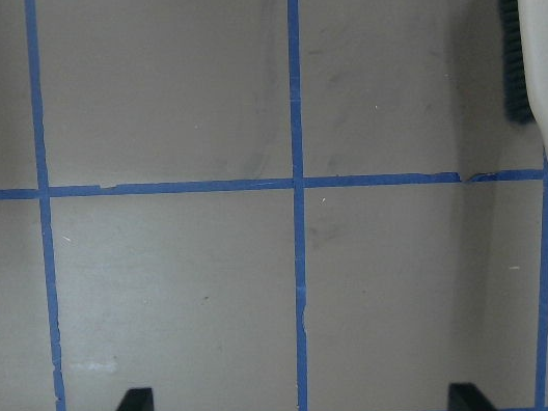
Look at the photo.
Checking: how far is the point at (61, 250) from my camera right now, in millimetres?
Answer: 459 mm
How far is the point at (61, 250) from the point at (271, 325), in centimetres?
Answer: 21.6 cm
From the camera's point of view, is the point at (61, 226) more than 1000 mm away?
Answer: no
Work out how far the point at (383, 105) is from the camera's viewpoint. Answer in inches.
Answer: 17.9 in
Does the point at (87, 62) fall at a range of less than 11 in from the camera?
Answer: no
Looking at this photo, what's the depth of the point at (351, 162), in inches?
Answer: 18.0 in
